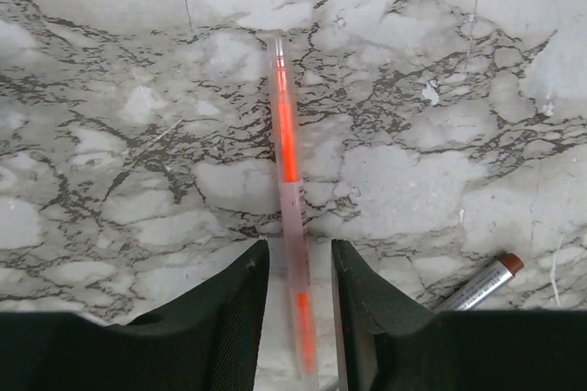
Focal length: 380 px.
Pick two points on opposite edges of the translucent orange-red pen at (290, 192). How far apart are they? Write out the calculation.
Actual size ≈ 15.5 cm
Edges: (276, 35), (308, 380)
Size in the image = √((308 − 276)² + (380 − 35)²) = 346 px
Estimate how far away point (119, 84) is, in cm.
13.4
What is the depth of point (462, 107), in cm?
15.6
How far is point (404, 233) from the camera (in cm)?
16.9
